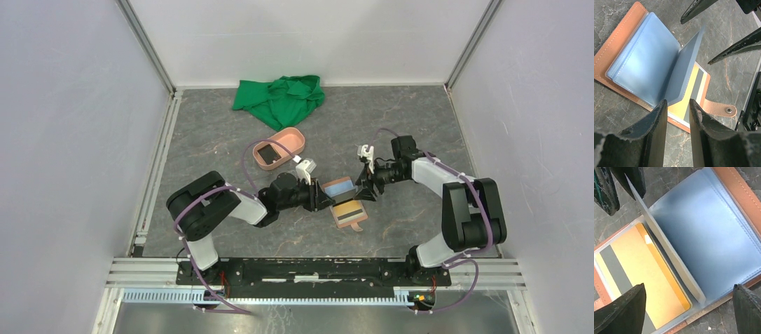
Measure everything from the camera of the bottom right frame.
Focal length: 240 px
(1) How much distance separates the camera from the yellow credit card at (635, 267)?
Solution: 7.9 inches
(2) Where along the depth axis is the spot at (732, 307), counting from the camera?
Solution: 7.3 inches
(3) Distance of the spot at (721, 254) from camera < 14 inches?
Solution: yes
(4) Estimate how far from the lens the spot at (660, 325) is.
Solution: 7.5 inches
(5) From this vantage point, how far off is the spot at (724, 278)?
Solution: 6.8 inches
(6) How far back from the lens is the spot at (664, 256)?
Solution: 7.7 inches
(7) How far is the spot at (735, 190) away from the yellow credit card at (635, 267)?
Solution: 4.1 inches
